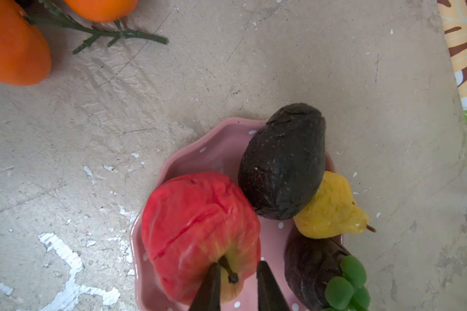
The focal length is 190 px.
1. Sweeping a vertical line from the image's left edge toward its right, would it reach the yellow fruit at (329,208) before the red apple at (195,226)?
No.
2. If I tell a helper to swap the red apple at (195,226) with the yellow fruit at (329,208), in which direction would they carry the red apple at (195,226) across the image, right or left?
Right.
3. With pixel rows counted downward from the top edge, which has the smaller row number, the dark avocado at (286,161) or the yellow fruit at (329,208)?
The dark avocado.
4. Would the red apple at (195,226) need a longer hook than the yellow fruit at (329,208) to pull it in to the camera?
No.
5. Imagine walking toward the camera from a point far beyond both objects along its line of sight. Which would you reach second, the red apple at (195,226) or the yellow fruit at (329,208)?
The red apple.
